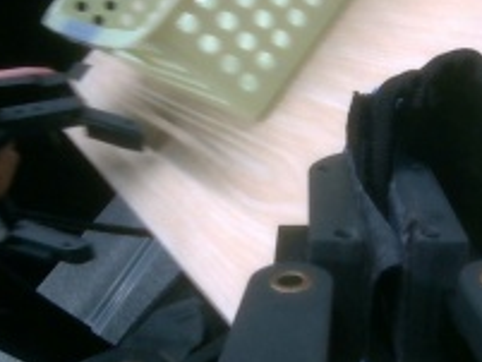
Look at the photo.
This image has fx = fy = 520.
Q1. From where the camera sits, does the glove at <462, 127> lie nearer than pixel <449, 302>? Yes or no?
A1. No.

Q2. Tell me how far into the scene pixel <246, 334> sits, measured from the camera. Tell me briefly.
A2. I'd estimate 62mm.

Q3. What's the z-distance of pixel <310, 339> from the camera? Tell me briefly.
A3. The camera is 60mm from pixel <310, 339>.

